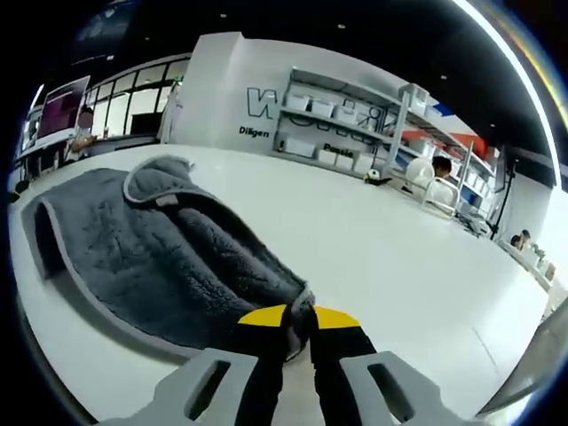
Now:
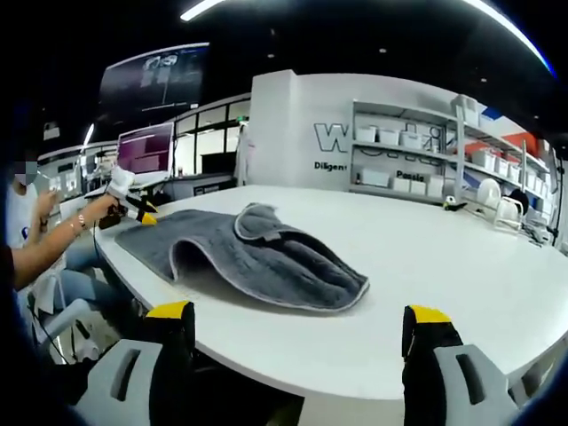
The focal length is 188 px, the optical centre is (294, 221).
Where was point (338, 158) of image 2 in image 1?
[265, 124]
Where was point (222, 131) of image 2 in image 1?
[156, 91]
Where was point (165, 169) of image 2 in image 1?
[72, 126]
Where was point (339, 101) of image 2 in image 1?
[279, 68]
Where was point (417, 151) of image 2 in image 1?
[350, 126]
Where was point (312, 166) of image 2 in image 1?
[237, 130]
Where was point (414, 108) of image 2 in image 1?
[357, 85]
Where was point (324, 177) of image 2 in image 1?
[247, 142]
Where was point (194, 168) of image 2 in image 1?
[124, 128]
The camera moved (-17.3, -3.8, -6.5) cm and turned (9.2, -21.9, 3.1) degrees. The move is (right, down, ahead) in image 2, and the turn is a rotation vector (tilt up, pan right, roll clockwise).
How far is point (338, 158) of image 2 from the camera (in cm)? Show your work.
Same point in image 1: (265, 124)
Lens distortion: too large to triangulate
Estimated depth: about 272.5 cm
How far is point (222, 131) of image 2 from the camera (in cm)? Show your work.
Same point in image 1: (156, 91)
Lens distortion: too large to triangulate
Estimated depth: about 376.8 cm
